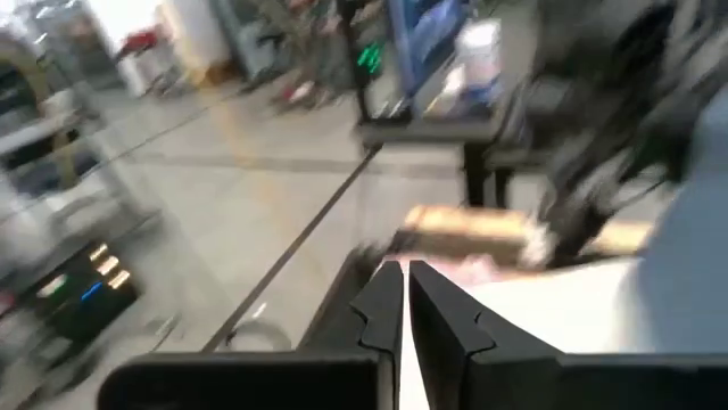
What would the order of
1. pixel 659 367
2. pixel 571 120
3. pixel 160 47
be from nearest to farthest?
pixel 659 367 < pixel 571 120 < pixel 160 47

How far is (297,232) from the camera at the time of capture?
262.6 centimetres

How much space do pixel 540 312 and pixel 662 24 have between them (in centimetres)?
36.2

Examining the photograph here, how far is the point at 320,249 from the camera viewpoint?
2421mm

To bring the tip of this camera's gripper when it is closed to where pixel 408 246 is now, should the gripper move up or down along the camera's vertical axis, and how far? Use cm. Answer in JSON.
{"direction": "down", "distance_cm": 7.0}

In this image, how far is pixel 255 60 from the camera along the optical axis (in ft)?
17.583

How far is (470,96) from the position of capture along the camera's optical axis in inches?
46.04

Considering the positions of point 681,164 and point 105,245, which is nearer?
point 681,164

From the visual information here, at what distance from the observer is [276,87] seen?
18.789 feet

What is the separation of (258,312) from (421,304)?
2.150 metres

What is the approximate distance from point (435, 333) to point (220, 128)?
551.5 cm

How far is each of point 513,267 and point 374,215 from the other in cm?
184.5

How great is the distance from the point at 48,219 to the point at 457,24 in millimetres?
3102

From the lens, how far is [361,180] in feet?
10.071

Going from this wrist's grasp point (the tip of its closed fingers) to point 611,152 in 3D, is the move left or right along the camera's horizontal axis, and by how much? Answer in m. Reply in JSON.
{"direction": "right", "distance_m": 0.149}

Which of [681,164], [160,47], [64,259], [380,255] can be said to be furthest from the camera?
[160,47]

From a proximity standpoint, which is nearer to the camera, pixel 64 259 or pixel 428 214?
pixel 428 214

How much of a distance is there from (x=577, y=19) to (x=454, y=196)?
2357 millimetres

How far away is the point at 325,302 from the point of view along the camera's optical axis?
3.885 feet

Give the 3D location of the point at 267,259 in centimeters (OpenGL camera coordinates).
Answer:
(-66.1, -33.5, -246.1)

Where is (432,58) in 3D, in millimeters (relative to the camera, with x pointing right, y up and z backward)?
(197, 449, -1099)

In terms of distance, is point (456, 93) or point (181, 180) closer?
point (456, 93)

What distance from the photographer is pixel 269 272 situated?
2.333 meters

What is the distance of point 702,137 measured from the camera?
20.4 cm

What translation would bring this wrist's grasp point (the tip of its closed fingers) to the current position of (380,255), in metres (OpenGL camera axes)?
(0.022, -0.091, -0.759)

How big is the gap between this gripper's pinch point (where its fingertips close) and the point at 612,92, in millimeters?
230

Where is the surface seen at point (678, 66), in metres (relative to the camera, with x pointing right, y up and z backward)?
(0.199, 0.091, -0.233)
